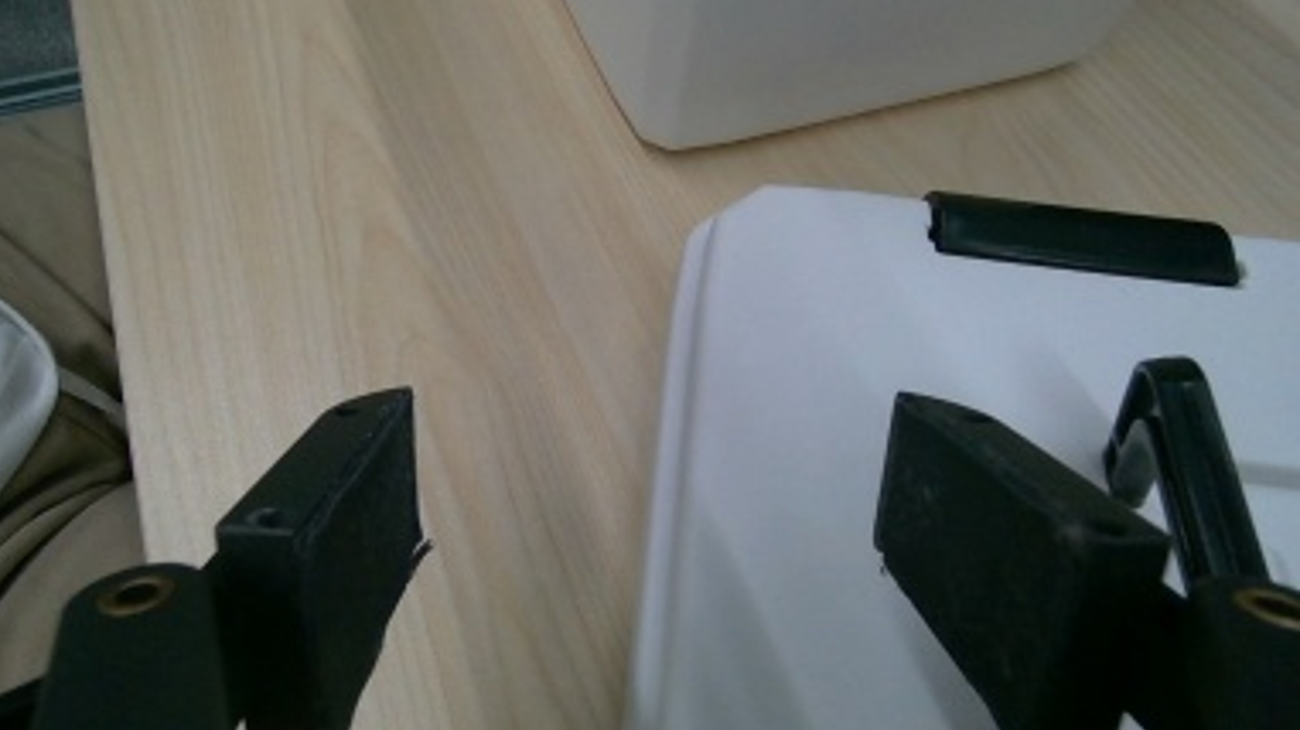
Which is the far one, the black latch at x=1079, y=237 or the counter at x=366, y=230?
The counter.
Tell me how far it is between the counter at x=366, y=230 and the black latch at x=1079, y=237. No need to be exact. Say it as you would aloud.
One hundred seventy-six millimetres.
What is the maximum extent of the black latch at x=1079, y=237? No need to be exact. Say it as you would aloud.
Sixty-six millimetres.
